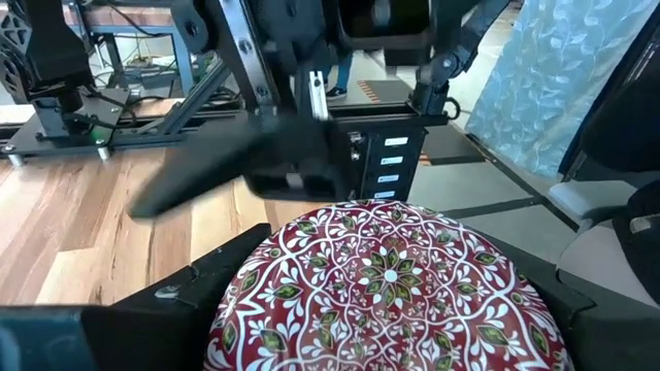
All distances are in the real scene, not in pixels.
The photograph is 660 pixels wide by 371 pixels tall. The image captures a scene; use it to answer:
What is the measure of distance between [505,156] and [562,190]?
6.233 feet

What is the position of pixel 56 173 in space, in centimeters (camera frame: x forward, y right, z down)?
(46.4, -38.8, -2.1)

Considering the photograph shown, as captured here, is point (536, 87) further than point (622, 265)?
Yes

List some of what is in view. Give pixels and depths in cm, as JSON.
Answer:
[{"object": "squat round candle stick holder", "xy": [387, 273], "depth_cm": 6.6}]

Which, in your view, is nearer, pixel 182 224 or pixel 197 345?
pixel 197 345

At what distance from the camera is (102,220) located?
400 mm

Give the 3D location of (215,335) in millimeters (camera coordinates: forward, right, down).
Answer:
(61, -22, 27)

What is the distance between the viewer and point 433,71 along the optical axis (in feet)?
1.95

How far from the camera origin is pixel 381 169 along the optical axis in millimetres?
683

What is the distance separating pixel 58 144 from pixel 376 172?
0.53 metres

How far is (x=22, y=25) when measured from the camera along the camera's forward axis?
1.248ft

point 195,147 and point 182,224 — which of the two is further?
point 182,224

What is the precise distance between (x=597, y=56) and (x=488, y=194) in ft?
2.95

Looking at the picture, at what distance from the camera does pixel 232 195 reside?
1.492 ft

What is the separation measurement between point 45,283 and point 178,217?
0.14m

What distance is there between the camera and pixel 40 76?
1.379ft

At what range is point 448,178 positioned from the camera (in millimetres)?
2125

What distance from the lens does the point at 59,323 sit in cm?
3.6
